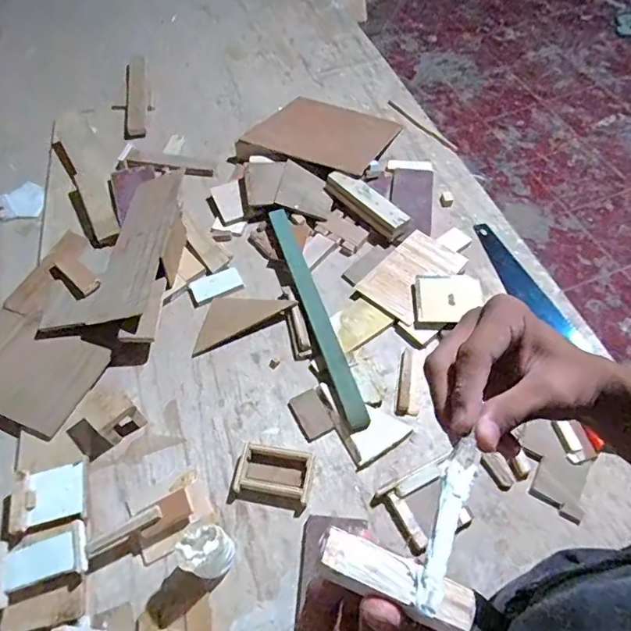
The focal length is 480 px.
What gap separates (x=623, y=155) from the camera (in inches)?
74.72

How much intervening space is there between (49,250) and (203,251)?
1.138 ft

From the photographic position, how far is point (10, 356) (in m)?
0.89

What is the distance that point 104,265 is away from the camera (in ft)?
3.19

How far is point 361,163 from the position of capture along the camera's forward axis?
1.16 m

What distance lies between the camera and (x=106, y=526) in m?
0.75

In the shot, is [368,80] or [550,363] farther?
[368,80]

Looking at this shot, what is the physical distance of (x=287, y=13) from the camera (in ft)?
5.43

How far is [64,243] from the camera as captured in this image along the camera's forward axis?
104.7 centimetres

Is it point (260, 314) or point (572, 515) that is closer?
point (572, 515)

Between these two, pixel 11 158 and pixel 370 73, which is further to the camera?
pixel 370 73

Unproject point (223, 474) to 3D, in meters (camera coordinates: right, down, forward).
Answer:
(-0.150, 0.260, 0.786)

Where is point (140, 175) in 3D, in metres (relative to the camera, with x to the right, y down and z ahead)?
(-0.408, -0.326, 1.117)

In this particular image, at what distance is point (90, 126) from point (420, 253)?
90.7 centimetres

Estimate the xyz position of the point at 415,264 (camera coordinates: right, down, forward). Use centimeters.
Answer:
(20.2, -10.4, 97.5)

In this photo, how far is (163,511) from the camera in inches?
28.26

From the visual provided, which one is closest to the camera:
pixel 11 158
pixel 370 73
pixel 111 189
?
pixel 111 189

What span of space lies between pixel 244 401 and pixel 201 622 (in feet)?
1.10

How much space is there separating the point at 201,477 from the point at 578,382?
649 millimetres

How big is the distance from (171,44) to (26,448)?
130.0cm

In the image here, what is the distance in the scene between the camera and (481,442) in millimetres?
259

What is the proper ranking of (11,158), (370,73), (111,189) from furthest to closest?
1. (370,73)
2. (11,158)
3. (111,189)

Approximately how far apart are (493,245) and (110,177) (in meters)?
0.88
